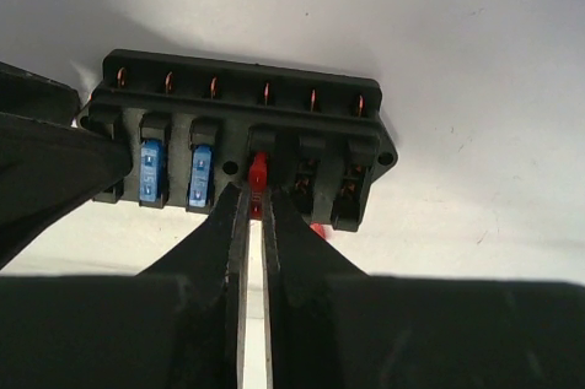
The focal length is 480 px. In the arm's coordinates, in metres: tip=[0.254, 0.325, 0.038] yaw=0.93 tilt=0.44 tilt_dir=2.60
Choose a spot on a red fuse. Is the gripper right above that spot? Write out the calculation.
Red fuse: pixel (257, 174)
Where the gripper would land: (249, 179)
Error right in the image ~ 0.003 m
Error up in the image ~ 0.006 m
Image right, in the arm's axes = (cos(yaw), sin(yaw)) = (cos(0.93), sin(0.93)) = (0.598, 0.802)
Image up, in the arm's axes = (-sin(yaw), cos(yaw)) = (-0.802, 0.598)
Move = error right * image right + error up * image up = 0.003 * (0.598, 0.802) + 0.006 * (-0.802, 0.598) = (-0.003, 0.006) m
Goal = tip + move = (0.254, 0.325) + (-0.003, 0.006) = (0.251, 0.331) m
Length of the move = sqrt((-0.003)**2 + 0.006**2) = 0.007 m
Lined up (within 0.02 m)? 0.007 < 0.02, so yes
